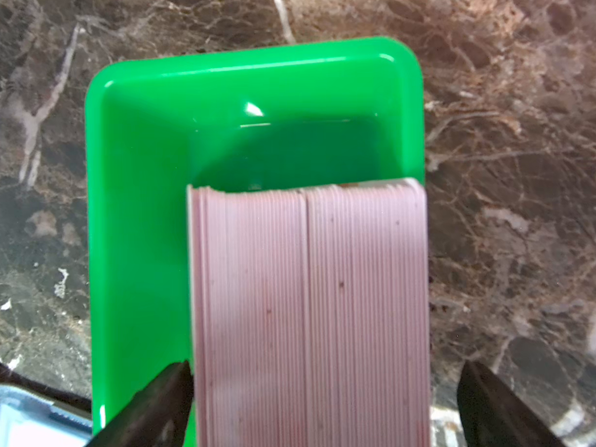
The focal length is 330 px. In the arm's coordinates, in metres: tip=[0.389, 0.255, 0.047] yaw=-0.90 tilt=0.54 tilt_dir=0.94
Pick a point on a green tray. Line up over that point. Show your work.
Green tray: at (308, 114)
Going straight down, the gripper lands at: (323, 378)
Error right in the picture ≈ -0.009 m
Error up in the picture ≈ 0.077 m
Picture right, in the arm's axes = (cos(yaw), sin(yaw)) = (cos(-0.90), sin(-0.90)) = (0.622, -0.783)
Picture up, in the arm's axes = (-sin(yaw), cos(yaw)) = (0.783, 0.622)
Move = error right · picture right + error up · picture up = -0.009 · (0.622, -0.783) + 0.077 · (0.783, 0.622) = (0.055, 0.055) m
Target = tip + move = (0.389, 0.255) + (0.055, 0.055) = (0.444, 0.310) m
Distance to move = √(0.055² + 0.055²) = 0.078 m
Lined up before moving (within 0.02 m)? 0.078 ≥ 0.02, so no
